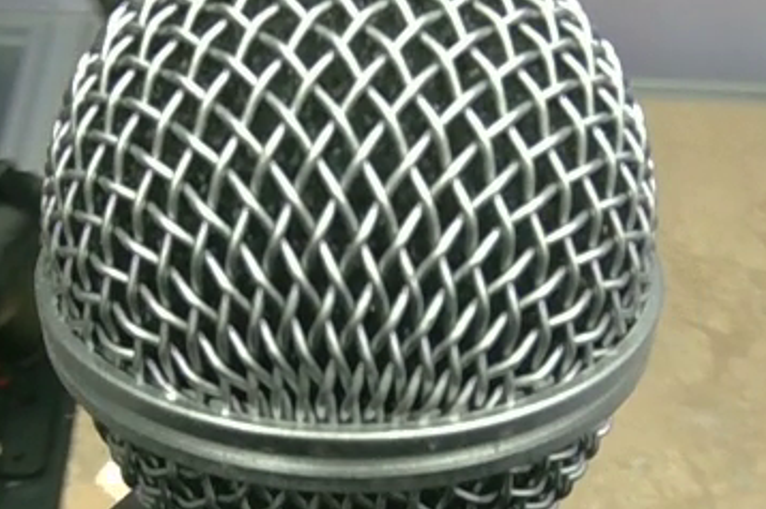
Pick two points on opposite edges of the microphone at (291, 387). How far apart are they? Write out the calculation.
Actual size ≈ 4.5 cm
Endpoints: (72, 390), (635, 384)
Size in pixels = √((635 − 72)² + (390 − 384)²) = 563 px
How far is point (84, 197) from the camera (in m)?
0.07
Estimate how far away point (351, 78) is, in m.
0.06
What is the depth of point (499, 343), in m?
0.07
